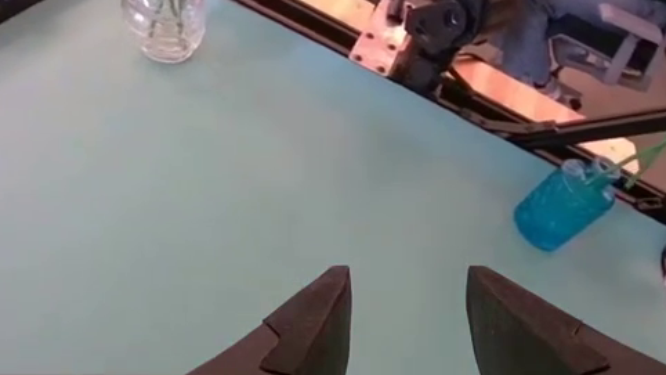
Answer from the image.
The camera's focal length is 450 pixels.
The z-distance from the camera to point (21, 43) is 424 millimetres.
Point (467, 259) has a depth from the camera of 422 millimetres.
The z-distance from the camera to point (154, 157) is 392 millimetres.
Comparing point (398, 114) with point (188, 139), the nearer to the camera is point (188, 139).
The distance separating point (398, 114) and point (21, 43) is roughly 363 millimetres.
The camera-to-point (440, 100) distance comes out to 528 millimetres.
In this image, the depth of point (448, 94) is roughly 538 millimetres.
